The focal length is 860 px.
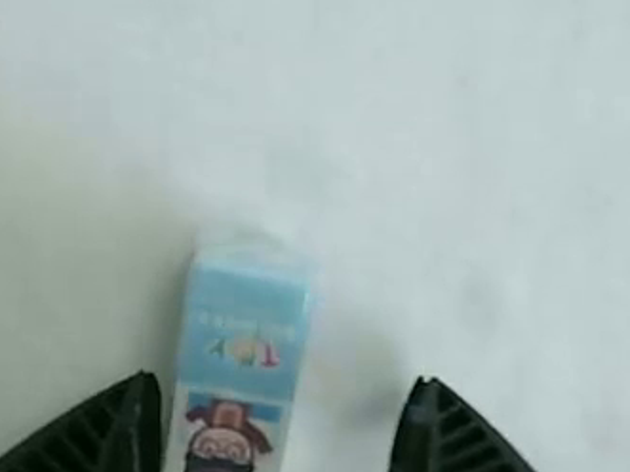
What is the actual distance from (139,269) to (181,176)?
0.016 metres

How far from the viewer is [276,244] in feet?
0.458

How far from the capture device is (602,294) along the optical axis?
0.144 metres

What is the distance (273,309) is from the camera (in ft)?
0.423

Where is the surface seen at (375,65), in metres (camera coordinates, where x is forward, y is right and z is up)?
(0.136, 0.009, 0.026)

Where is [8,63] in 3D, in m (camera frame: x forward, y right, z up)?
(0.131, -0.047, 0.027)

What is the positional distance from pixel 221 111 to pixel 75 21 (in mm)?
26

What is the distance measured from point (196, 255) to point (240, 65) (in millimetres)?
30

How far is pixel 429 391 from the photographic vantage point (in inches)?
5.05

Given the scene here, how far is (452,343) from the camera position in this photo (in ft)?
0.466

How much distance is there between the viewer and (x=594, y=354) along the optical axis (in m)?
0.146

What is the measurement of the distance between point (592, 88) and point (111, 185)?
0.248ft

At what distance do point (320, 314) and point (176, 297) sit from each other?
0.024 meters

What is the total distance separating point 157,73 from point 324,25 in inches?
1.04

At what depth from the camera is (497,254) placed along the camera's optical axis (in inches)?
5.53

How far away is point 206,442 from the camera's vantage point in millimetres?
132

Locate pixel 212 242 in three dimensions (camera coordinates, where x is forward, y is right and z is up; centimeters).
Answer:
(13.8, -1.7, -0.1)

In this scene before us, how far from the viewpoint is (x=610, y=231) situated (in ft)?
0.468
